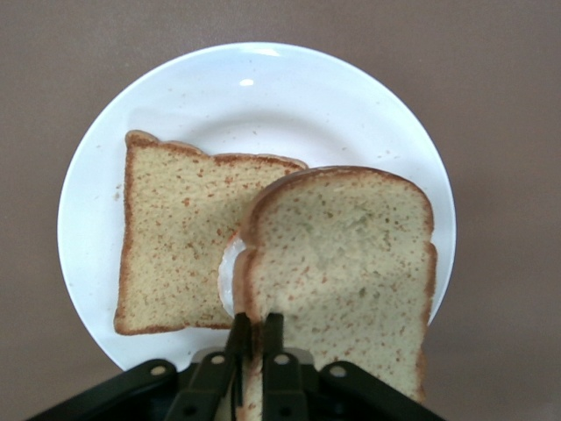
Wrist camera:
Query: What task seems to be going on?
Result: Picking or placing bread slices
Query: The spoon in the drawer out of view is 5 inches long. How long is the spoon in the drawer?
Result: The spoon in the drawer is 5 inches long.
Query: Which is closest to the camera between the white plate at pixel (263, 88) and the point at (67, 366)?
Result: The white plate at pixel (263, 88).
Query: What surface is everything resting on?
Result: A plain brown surface
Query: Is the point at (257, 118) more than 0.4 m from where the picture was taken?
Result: No.
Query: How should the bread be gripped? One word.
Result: Gently
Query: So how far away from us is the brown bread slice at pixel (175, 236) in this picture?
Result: 0.190 m.
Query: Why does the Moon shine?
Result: The Moon shines because it reflects light from the Sun.
